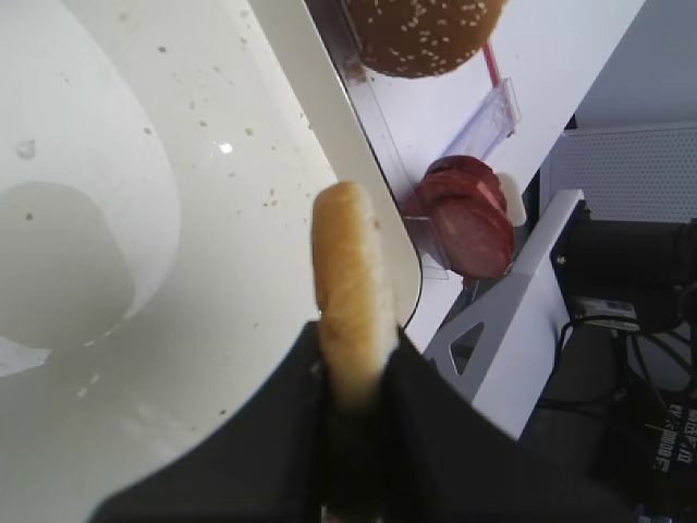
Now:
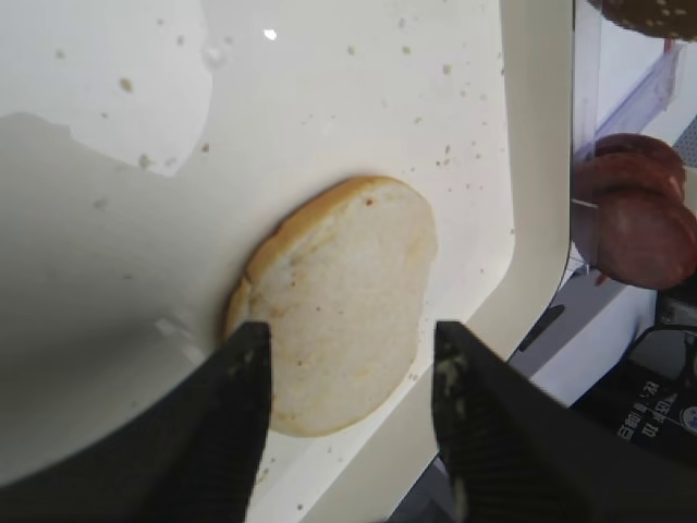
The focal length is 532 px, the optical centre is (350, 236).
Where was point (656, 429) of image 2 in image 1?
[690, 454]
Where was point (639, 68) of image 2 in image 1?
[466, 104]
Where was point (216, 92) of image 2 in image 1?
[26, 174]
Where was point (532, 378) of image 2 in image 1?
[475, 398]
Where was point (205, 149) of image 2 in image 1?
[25, 216]
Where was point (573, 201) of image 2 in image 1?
[406, 218]
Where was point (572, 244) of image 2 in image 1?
[423, 254]
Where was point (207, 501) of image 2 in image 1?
on the gripper
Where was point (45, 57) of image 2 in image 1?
out of view
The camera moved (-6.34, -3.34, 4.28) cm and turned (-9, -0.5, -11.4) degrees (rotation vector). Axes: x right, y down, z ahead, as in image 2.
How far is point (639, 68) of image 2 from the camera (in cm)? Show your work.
Match in image 1: (466, 104)
Lens distortion: small
Without the rotation = (466, 104) rotated by (9, 0.5, 11.4) degrees = (510, 39)
Disparity in x = 510 - 639 = -129 px
Pixels from centre = 510 - 350 = 160 px
Depth = (focal length * move right - pixels from centre * move ahead) / disparity = (532 * (-6.34) - 160 * 4.28) / (-129) = (-3372.88 - 684.8) / (-129) = -4057.68 / (-129) = 31.5 cm
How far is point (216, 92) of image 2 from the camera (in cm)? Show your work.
Match in image 1: (26, 174)
Lens distortion: small
Without the rotation = (26, 174) rotated by (9, 0.5, 11.4) degrees = (47, 22)
Disparity in x = 47 - 216 = -169 px
Pixels from centre = 47 - 350 = -303 px
Depth = (focal length * move right - pixels from centre * move ahead) / disparity = (532 * (-6.34) - (-303) * 4.28) / (-169) = (-3372.88 - (-1296.84)) / (-169) = -2076.04 / (-169) = 12.3 cm
